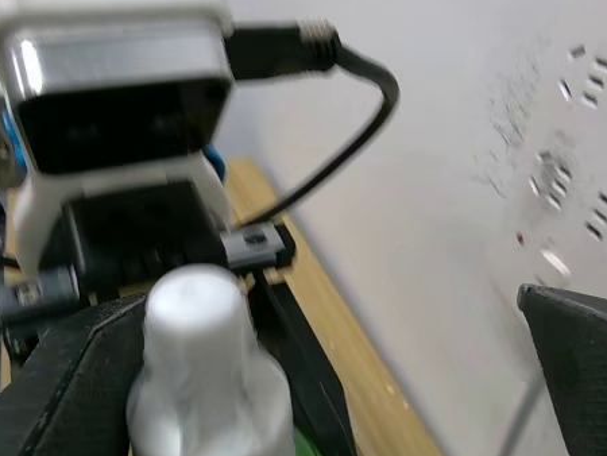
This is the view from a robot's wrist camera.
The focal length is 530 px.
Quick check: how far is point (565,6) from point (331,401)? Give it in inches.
7.1 inches

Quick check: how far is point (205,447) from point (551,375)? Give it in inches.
2.4 inches

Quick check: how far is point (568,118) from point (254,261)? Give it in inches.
5.7 inches

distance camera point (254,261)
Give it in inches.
6.0 inches

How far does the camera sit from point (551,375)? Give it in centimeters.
9.4 centimeters

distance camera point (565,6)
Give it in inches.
8.3 inches

